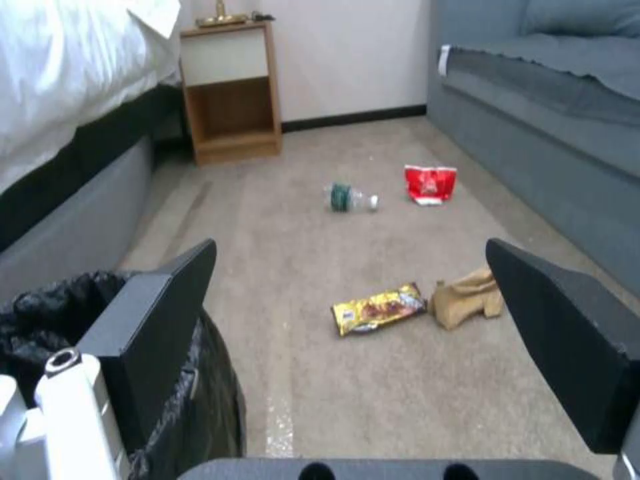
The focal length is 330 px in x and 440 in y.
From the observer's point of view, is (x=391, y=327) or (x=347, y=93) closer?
(x=391, y=327)

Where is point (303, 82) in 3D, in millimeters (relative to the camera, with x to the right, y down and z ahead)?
(-97, -649, 1771)

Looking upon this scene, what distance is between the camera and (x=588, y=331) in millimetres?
79

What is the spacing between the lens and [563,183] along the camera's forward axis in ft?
2.66

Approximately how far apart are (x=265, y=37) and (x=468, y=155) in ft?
3.03

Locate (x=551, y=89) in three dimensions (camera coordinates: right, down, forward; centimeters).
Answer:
(57.8, -28.9, 81.8)

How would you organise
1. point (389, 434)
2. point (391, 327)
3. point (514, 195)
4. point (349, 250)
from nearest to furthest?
point (389, 434)
point (391, 327)
point (349, 250)
point (514, 195)

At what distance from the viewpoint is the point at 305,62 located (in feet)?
5.70

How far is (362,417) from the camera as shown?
522 millimetres

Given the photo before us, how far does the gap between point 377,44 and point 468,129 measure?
2.257 feet

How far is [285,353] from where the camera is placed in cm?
64.1

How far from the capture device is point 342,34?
1.70m

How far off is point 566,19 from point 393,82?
0.77 metres

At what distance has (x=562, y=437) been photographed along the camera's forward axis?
46.8 cm

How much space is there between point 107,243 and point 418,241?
855mm

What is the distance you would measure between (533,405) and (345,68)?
5.092ft

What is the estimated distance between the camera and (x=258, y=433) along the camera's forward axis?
517mm

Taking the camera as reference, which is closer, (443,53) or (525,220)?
(525,220)

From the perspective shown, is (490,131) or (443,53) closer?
(490,131)

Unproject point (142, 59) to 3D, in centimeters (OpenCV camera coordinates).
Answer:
(-59.9, -46.0, 109.1)

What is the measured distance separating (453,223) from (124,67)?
1032mm

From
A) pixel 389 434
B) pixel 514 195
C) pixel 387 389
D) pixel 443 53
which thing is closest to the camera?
pixel 389 434

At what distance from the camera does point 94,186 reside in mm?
874
